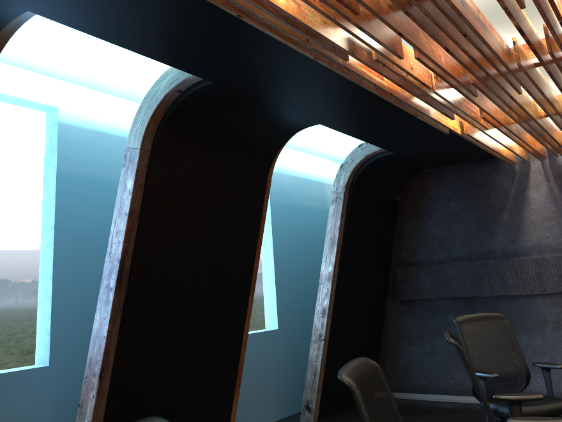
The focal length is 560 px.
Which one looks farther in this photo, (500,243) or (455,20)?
(500,243)

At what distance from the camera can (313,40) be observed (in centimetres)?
313

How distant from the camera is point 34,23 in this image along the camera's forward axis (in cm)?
398

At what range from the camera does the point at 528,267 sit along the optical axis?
23.9 feet

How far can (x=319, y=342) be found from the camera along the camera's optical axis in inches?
277

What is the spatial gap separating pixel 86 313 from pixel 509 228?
529 cm

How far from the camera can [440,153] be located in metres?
6.99

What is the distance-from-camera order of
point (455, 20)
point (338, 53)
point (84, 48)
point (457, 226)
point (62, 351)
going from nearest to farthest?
point (455, 20)
point (338, 53)
point (84, 48)
point (62, 351)
point (457, 226)

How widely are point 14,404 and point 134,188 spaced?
1.91m

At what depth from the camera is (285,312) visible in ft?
25.1

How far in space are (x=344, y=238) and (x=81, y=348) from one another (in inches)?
132

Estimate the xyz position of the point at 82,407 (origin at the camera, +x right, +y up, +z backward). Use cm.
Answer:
(-148, -145, -435)

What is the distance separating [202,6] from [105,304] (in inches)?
96.8

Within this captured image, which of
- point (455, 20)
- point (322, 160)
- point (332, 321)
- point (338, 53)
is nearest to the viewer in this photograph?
point (455, 20)

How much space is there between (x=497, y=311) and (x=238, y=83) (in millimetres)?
5101

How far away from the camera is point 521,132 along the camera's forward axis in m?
6.00

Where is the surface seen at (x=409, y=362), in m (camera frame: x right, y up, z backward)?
(1.76, -2.06, -8.10)

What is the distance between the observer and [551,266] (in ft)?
23.4

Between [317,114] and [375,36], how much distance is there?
184 centimetres

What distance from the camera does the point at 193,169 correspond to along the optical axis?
15.5 ft

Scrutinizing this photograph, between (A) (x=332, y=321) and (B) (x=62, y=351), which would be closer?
(B) (x=62, y=351)

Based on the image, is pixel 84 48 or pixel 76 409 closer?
pixel 84 48

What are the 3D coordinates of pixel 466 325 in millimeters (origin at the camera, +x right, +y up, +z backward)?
(1616, -979, -5107)
